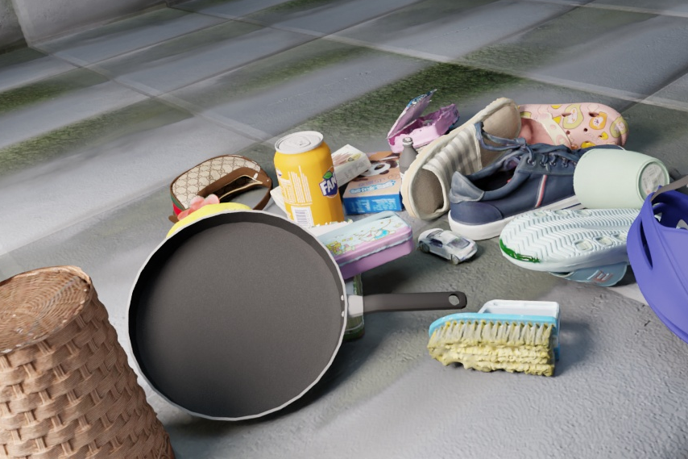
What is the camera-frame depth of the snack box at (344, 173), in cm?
114.9
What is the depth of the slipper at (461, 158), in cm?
108.6
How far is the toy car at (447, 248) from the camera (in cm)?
97.0
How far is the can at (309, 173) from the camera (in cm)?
104.3
